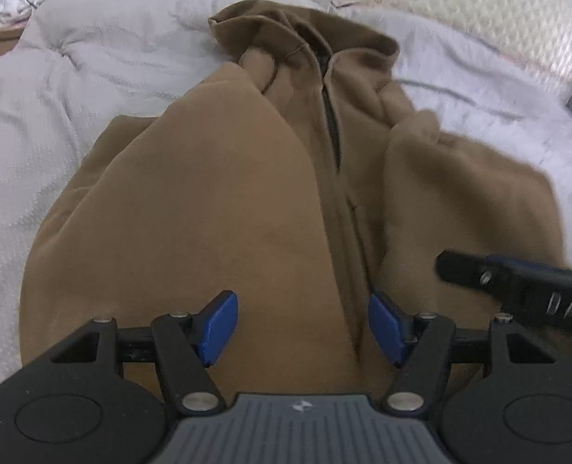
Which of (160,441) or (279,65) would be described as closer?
(160,441)

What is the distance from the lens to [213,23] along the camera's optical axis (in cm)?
58.9

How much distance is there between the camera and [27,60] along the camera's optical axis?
0.507 metres

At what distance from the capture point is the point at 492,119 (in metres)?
0.746

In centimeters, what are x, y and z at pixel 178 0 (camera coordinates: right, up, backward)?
(-26.6, 54.9, -67.5)

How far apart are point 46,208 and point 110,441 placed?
12.46 inches

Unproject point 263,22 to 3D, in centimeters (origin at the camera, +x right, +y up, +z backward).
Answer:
(-4.5, 37.4, -54.3)

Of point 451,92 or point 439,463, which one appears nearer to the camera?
point 439,463

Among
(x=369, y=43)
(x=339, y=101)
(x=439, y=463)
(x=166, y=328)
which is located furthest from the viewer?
(x=369, y=43)

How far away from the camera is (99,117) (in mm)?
408

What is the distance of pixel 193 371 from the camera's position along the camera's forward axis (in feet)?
0.237

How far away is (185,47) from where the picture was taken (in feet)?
2.094

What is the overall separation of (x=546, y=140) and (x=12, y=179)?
3.775 ft

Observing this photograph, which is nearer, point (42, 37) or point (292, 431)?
point (292, 431)

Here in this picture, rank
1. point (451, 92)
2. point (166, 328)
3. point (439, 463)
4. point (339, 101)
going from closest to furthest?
point (439, 463) < point (166, 328) < point (339, 101) < point (451, 92)

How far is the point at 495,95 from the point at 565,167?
292mm

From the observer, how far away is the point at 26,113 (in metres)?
0.377

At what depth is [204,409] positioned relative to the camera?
0.060 meters

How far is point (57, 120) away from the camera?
381 mm

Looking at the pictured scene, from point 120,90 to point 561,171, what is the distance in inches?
37.10

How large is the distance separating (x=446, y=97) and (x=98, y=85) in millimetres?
759

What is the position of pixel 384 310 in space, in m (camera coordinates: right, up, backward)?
(0.036, -0.029, -0.122)

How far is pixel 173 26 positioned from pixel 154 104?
1.086ft
